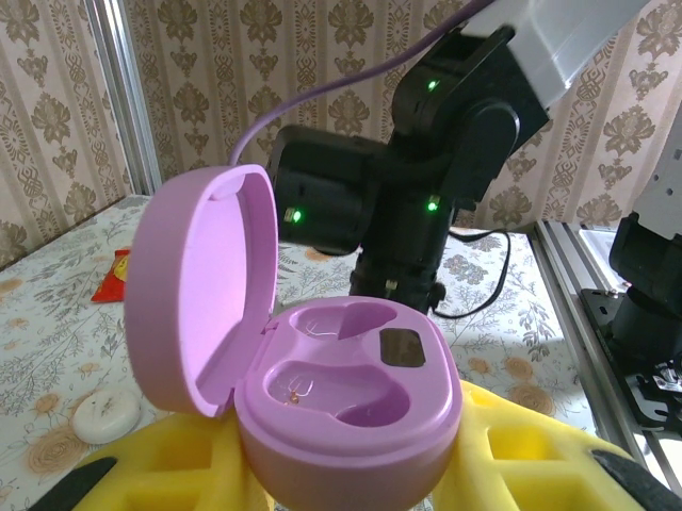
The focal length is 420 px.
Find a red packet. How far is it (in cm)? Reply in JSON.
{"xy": [110, 292], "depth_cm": 49.5}
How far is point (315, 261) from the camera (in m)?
0.578
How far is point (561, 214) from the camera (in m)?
0.687
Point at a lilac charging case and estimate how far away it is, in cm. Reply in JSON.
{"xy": [342, 388], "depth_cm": 7.9}
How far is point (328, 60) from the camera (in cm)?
64.2
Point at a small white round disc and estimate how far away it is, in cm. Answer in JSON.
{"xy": [108, 415], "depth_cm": 33.1}
